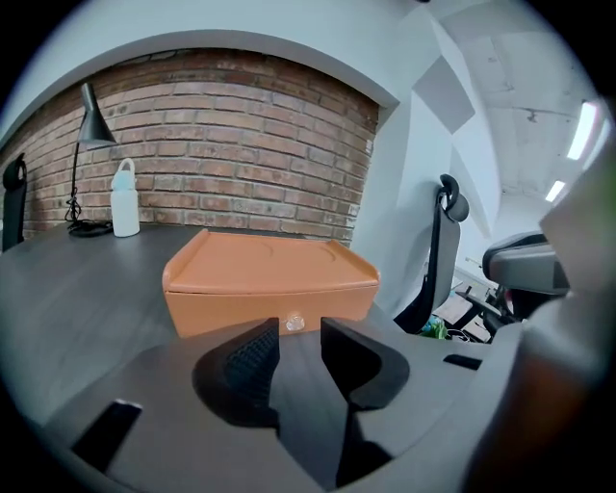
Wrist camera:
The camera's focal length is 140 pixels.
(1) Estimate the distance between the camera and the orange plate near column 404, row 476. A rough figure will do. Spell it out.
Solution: no orange plate in this image
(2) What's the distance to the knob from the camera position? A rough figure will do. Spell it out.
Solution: one hundred fifty millimetres
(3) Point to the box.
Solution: column 269, row 279
